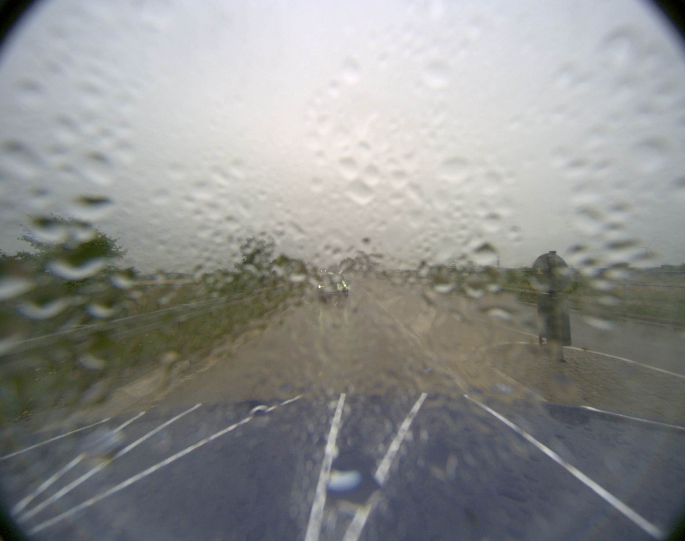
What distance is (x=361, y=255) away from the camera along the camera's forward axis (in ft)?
255

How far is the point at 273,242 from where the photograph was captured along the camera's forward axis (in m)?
23.2

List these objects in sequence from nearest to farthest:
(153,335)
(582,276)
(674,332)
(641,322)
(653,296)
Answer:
(153,335) < (674,332) < (641,322) < (653,296) < (582,276)

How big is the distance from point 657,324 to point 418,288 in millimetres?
13261

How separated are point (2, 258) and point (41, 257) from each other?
3.23 feet

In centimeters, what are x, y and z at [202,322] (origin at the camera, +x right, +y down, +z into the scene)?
(-339, 117, 577)

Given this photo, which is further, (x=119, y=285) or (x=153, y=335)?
(x=119, y=285)

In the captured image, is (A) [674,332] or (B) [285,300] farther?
(B) [285,300]

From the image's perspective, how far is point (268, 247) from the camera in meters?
22.4

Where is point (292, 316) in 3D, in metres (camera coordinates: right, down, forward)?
(-1.94, 1.64, 9.06)

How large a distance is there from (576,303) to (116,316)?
1798cm

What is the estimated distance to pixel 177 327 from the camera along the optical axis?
471cm

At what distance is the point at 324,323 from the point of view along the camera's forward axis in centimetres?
767

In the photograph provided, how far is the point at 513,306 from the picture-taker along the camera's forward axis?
39.4ft

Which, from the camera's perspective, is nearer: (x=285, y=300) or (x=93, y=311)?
(x=93, y=311)

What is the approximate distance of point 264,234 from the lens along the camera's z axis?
22.7m

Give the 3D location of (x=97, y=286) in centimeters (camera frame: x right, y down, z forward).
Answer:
(-764, 42, 746)

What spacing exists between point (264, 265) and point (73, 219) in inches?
582

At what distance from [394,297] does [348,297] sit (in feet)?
8.69

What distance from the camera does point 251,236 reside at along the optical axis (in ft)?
76.0

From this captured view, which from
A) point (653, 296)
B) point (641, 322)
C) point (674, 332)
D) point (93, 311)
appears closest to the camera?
point (674, 332)

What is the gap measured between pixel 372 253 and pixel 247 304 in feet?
199

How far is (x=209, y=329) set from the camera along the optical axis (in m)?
6.00
